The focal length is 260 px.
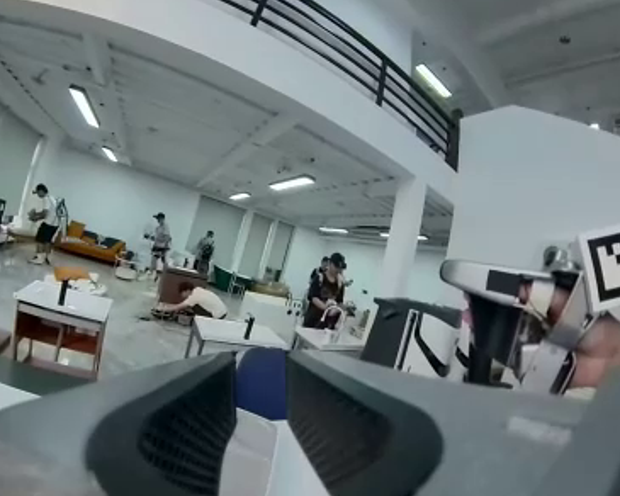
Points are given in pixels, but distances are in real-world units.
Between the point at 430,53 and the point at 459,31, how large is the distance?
676 millimetres

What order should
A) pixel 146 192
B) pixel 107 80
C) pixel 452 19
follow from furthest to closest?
pixel 146 192, pixel 452 19, pixel 107 80

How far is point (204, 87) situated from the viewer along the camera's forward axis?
2056mm

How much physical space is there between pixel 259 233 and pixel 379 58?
352.3 centimetres

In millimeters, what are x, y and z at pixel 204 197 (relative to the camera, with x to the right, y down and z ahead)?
(-1996, -955, 4549)

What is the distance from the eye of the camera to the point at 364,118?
2.157m

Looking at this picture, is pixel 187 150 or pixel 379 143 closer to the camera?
pixel 379 143

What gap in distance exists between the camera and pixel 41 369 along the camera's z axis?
1.006 m

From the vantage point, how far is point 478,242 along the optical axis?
9.524ft

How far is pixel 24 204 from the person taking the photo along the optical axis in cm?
306.9

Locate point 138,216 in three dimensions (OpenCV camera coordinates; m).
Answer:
(-3.393, -0.588, 4.339)

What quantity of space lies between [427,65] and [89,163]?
22.618 ft

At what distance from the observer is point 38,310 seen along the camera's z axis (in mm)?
992

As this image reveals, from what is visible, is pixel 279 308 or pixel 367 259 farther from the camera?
pixel 367 259

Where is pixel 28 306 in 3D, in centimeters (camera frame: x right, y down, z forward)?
(-163.2, 41.1, 95.1)

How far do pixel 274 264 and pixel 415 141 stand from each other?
132.93 inches

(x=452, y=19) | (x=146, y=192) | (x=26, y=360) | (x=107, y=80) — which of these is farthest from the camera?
(x=146, y=192)

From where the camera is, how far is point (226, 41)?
1.386 metres

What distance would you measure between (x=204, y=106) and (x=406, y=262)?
2780 millimetres

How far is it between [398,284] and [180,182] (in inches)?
174.53

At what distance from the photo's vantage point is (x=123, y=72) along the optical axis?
1.808 meters

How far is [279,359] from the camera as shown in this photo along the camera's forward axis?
3.090ft
